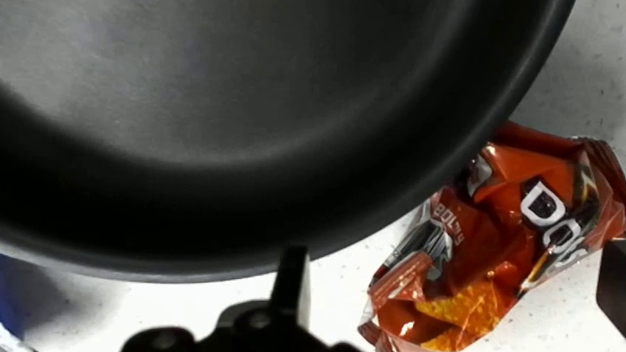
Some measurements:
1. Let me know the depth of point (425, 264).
~21.4 centimeters
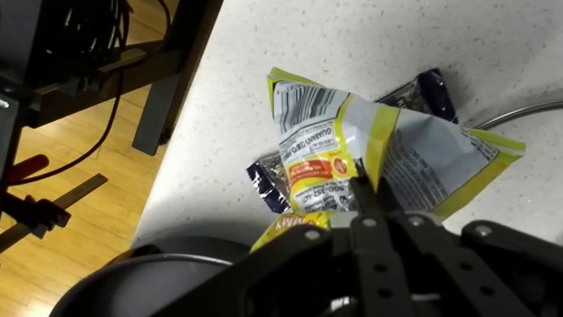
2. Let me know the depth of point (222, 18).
~30.8 centimeters
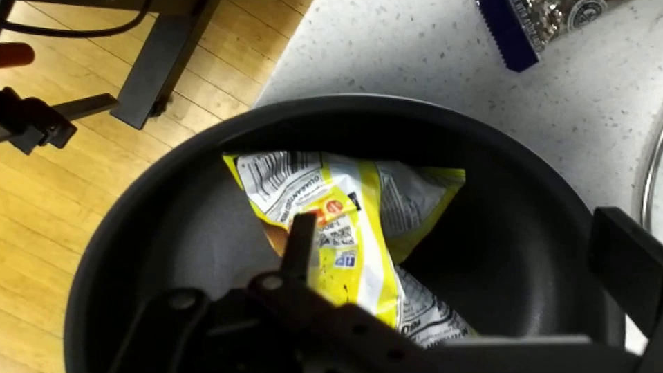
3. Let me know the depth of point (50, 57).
~111.5 centimeters
